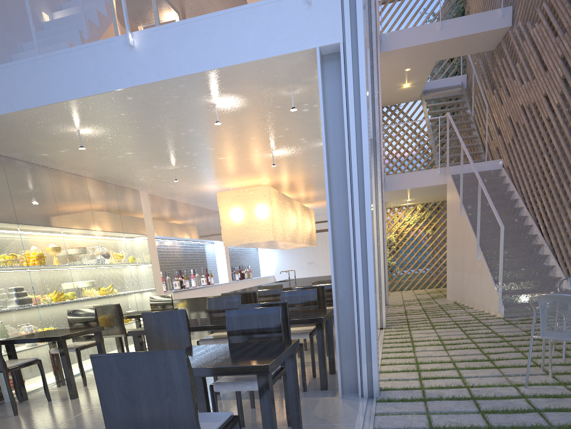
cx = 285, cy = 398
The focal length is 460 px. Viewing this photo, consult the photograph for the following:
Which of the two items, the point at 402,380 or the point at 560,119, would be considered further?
the point at 560,119

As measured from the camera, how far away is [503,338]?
2.70 m

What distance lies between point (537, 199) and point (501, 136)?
1294mm

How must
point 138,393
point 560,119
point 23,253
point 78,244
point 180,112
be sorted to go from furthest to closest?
point 560,119 → point 78,244 → point 23,253 → point 180,112 → point 138,393

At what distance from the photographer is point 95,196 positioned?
10.2 ft

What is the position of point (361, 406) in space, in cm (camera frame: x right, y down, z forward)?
(29, 3, 174)

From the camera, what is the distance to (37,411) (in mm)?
2143

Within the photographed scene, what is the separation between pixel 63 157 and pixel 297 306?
5.09ft

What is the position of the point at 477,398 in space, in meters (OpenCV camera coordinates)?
(0.71, 0.00, 1.71)

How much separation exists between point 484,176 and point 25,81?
4.44 metres

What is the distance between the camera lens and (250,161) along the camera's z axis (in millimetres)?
3060

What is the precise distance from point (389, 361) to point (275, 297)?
126 cm

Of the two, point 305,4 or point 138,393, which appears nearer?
point 138,393

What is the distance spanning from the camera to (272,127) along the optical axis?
7.74 feet

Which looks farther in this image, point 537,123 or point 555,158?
point 537,123

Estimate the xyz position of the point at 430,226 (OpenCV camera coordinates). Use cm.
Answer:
(216, -258, 686)

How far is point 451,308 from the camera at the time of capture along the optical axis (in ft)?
14.6

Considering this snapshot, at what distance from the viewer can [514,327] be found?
3.08 metres

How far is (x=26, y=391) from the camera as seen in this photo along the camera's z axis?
2.39 meters

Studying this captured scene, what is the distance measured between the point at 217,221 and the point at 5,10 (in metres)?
2.95

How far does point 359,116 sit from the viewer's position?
1589 millimetres

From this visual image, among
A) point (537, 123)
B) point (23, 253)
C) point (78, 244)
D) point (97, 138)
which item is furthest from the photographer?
point (537, 123)

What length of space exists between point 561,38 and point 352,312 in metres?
3.38
